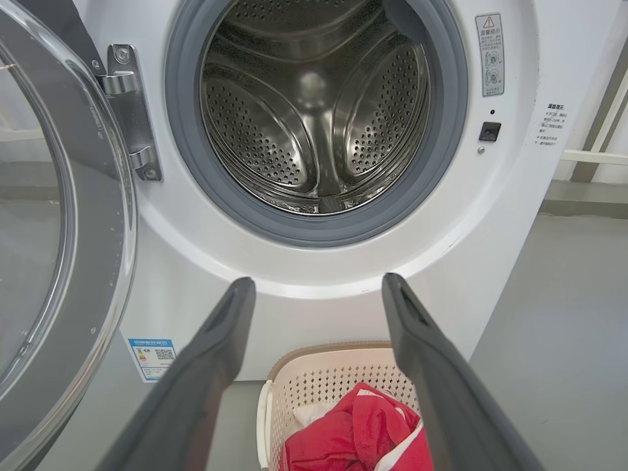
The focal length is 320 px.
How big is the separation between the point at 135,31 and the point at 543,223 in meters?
1.319

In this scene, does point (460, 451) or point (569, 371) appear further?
point (569, 371)

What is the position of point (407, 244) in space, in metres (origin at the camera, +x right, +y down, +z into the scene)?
(0.126, 0.013, 0.429)

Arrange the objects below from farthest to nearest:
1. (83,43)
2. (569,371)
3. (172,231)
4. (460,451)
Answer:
(569,371), (172,231), (83,43), (460,451)

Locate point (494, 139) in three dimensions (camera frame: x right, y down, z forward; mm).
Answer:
(206, -109, 353)

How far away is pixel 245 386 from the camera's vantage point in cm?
56.3

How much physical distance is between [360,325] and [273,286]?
146 mm

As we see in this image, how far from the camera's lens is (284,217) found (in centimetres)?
41.3

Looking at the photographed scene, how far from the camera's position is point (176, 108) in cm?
31.5

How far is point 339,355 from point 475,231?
26.6 cm

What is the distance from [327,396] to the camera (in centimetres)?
51.9

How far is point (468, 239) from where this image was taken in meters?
0.408

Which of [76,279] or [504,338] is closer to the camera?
[76,279]

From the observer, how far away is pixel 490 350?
63.2 cm

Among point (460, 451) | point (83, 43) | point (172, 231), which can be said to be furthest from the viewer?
point (172, 231)

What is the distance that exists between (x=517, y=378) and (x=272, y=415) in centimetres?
45.9

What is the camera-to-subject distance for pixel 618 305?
746 mm

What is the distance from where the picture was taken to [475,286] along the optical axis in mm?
454

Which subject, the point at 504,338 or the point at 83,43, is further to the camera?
the point at 504,338

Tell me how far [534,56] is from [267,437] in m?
0.503

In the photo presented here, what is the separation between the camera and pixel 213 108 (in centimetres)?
35.0

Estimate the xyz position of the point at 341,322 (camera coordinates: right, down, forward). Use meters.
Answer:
(0.041, 0.131, 0.481)

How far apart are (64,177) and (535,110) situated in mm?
433
